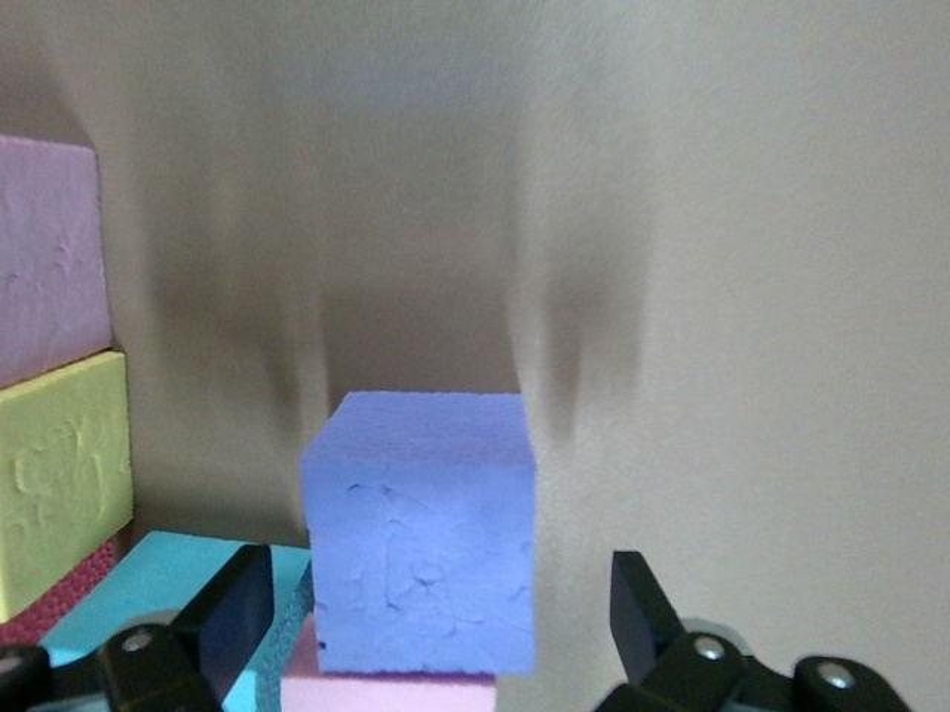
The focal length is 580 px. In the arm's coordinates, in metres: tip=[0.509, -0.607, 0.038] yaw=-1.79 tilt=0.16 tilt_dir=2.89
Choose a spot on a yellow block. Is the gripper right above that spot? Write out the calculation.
Yellow block: at (64, 419)
Where the gripper would land: (443, 579)
Offset right in the picture ≈ -0.112 m
Offset up in the picture ≈ 0.046 m
Picture right, in the arm's axes = (cos(yaw), sin(yaw)) = (cos(-1.79), sin(-1.79)) = (-0.217, -0.976)
Picture up, in the arm's axes = (-sin(yaw), cos(yaw)) = (0.976, -0.217)
Move = offset right · picture right + offset up · picture up = -0.112 · (-0.217, -0.976) + 0.046 · (0.976, -0.217) = (0.069, 0.099) m
Target = tip + move = (0.509, -0.607) + (0.069, 0.099) = (0.578, -0.508) m
Length of the move = √(0.069² + 0.099²) = 0.121 m
Lined up (within 0.02 m)? 0.121 ≥ 0.02, so no
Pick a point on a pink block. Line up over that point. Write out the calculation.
Pink block: at (308, 690)
Where the gripper would land: (443, 579)
Offset right in the picture ≈ -0.036 m
Offset up in the picture ≈ -0.019 m
Picture right, in the arm's axes = (cos(yaw), sin(yaw)) = (cos(-1.79), sin(-1.79)) = (-0.217, -0.976)
Picture up, in the arm's axes = (-sin(yaw), cos(yaw)) = (0.976, -0.217)
Move = offset right · picture right + offset up · picture up = -0.036 · (-0.217, -0.976) + (-0.019) · (0.976, -0.217) = (-0.011, 0.039) m
Target = tip + move = (0.509, -0.607) + (-0.011, 0.039) = (0.498, -0.568) m
Length of the move = √((-0.011)² + 0.039²) = 0.041 m
Lined up already (within 0.02 m)? 0.041 ≥ 0.02, so no
